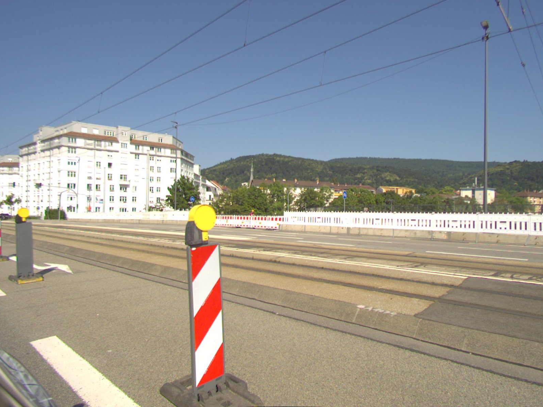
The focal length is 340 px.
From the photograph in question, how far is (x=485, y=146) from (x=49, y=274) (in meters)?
21.6

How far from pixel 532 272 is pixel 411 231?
1229cm

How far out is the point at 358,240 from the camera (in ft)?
58.9

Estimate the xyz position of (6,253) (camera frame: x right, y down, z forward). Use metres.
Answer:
(-8.94, 1.65, 11.86)

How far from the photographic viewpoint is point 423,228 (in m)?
18.3

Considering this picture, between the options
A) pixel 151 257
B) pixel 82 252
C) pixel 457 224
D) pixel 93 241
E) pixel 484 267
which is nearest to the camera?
pixel 484 267

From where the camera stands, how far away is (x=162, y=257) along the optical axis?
914cm

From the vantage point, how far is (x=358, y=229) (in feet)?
68.4

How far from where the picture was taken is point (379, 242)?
16.3 m

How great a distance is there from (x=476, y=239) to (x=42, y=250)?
61.4 ft

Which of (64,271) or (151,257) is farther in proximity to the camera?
(151,257)

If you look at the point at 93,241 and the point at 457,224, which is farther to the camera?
the point at 457,224

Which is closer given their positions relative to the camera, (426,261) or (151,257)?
(426,261)

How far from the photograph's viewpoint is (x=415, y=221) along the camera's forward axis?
18.5 metres

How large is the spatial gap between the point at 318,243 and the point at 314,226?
808 cm

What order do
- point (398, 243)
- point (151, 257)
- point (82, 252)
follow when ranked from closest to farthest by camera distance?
1. point (151, 257)
2. point (82, 252)
3. point (398, 243)

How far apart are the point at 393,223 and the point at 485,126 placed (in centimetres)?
781

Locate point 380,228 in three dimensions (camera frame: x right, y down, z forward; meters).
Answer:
(6.56, 1.46, 20.04)

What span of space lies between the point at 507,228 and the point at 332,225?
985cm

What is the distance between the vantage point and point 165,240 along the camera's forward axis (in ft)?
46.5

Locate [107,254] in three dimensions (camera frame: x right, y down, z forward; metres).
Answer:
(-4.69, 1.42, 9.95)

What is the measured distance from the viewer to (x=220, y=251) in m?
10.2

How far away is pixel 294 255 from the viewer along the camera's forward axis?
9.34 metres
